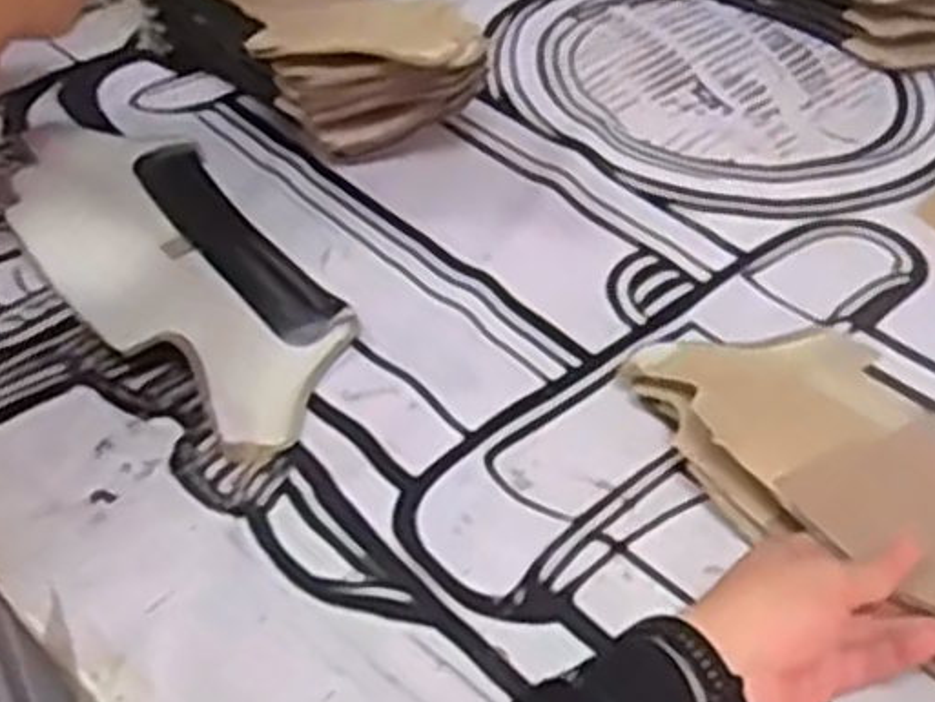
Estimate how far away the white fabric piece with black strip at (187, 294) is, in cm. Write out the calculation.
Edge pixels: (30, 137), (304, 420)
True size ~ 25.9 cm
Size in pixels = sqrt((304 - 30)**2 + (420 - 137)**2) = 394 px
Focal length ~ 1290 px
Distance from the camera = focal length * true size / size in pixels = 1290 * 25.9 / 394 = 84.8 cm
